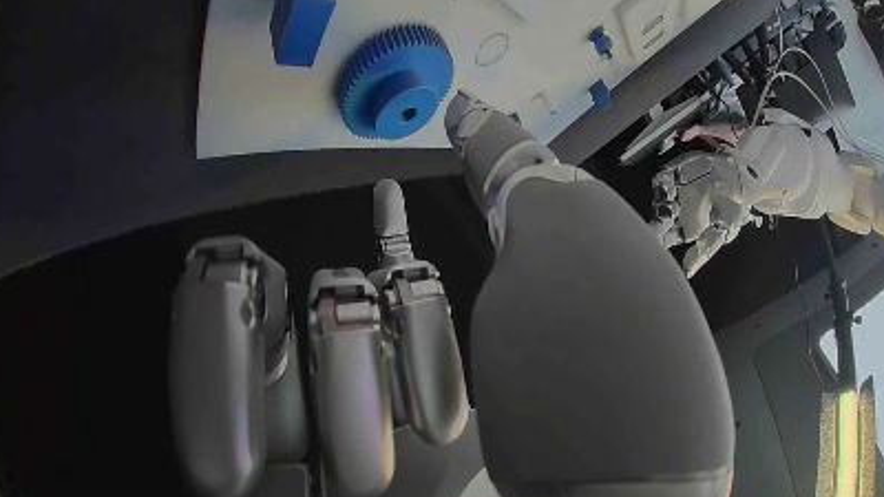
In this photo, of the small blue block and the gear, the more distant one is the gear.
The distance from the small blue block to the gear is 6cm.
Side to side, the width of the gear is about 6cm.
